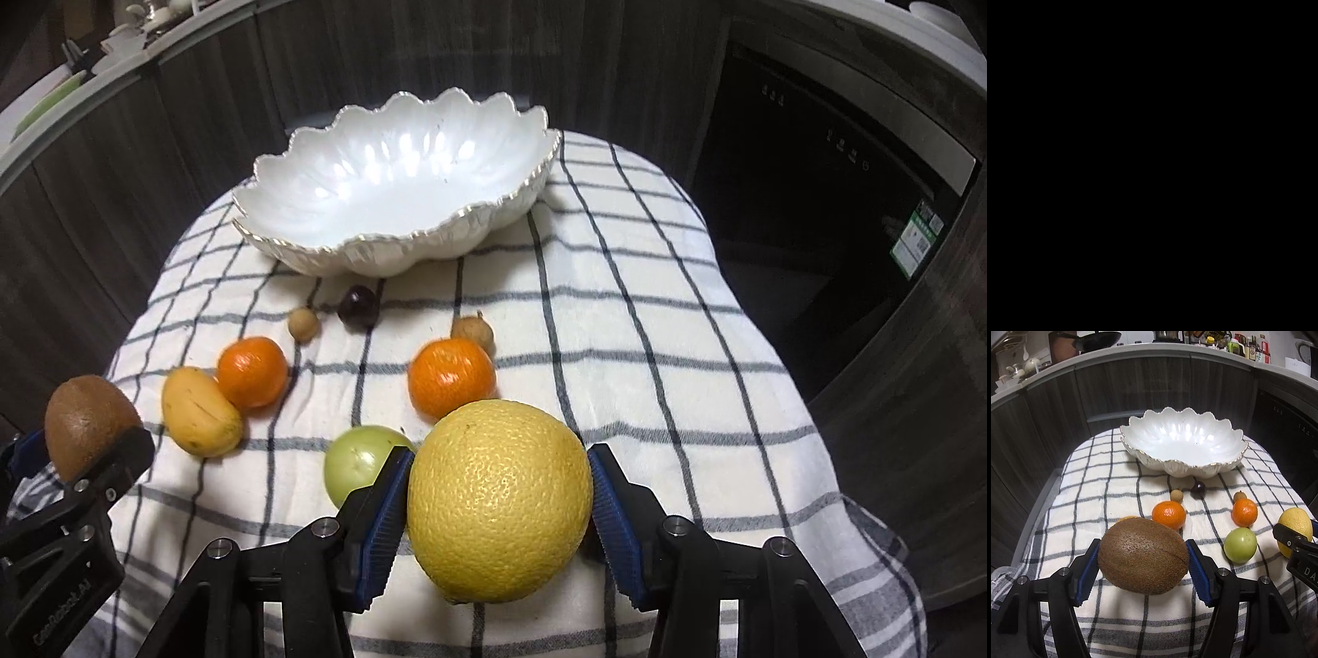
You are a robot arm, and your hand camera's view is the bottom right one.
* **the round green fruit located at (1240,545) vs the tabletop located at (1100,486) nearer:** The round green fruit.
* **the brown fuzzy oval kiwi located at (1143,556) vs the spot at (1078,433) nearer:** The brown fuzzy oval kiwi located at (1143,556).
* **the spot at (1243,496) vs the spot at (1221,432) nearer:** The spot at (1243,496).
